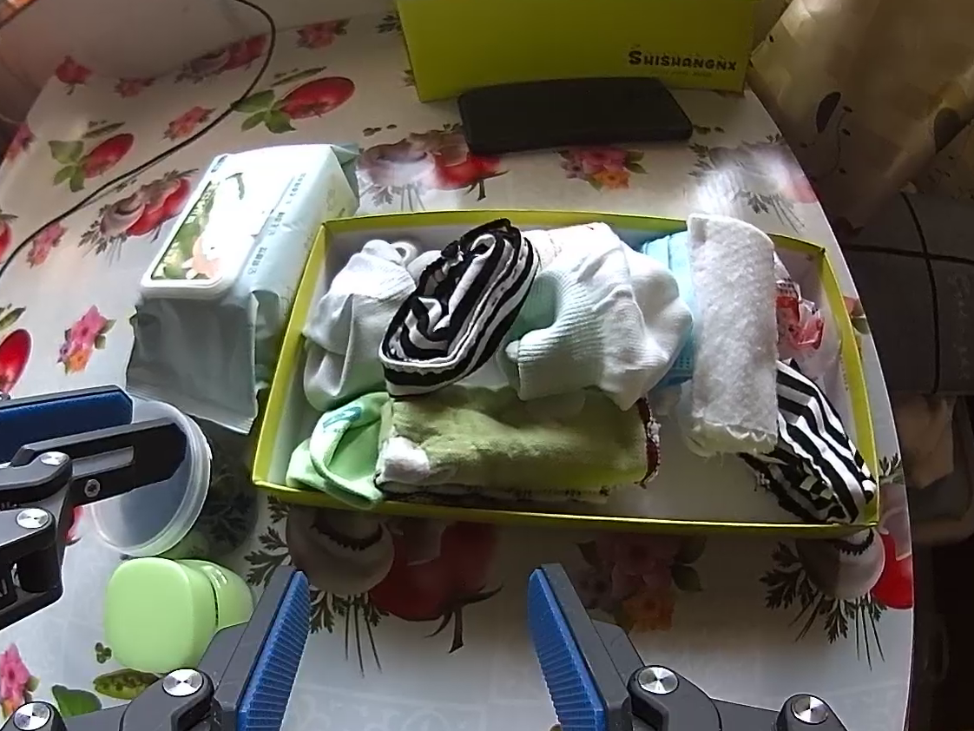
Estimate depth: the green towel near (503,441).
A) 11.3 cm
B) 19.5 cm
B)
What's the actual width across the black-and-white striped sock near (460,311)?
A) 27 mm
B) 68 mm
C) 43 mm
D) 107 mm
C)
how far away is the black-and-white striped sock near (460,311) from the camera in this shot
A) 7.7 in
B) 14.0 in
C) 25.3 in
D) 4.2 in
A)
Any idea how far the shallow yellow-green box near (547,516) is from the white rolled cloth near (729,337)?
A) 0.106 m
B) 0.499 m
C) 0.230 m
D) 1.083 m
A)
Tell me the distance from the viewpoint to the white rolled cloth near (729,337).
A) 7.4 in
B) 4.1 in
A)
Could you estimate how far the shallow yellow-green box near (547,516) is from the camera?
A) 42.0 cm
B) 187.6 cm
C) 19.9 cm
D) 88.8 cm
C)
